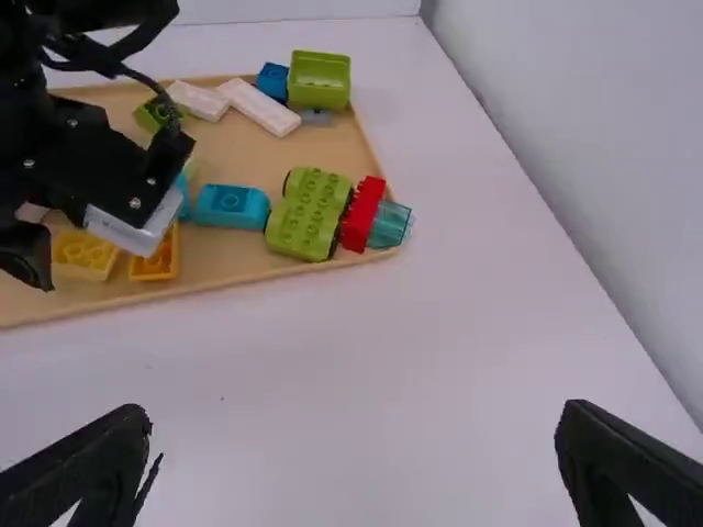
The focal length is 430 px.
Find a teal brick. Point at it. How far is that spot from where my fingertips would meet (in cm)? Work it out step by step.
Where the fingertips would meet: at (355, 426), depth ≈ 9.5 cm
Teal brick: at (231, 206), depth ≈ 36.7 cm
Forward = object depth − fingertip depth = 36.7 − 9.5 = 27.2 cm
Right of the fingertips ≈ -10.4 cm
Down from the fingertips ≈ -8.8 cm
Total distance = √(forward² + right² + down²) = √(27.2² + (-10.4)² + (-8.8)²) = 30.4 cm
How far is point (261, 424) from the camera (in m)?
0.298
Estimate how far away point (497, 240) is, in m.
0.417
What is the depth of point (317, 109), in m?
0.469
